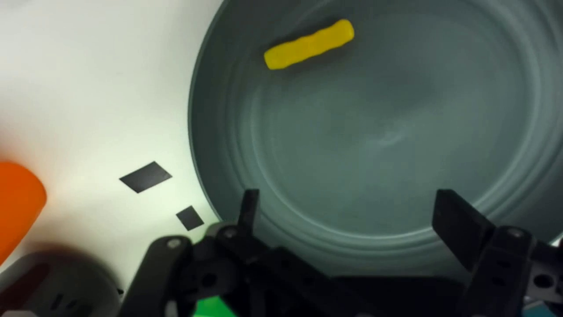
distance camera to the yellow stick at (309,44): 18.9 cm
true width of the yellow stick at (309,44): 1.2 cm
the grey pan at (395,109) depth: 21.5 cm
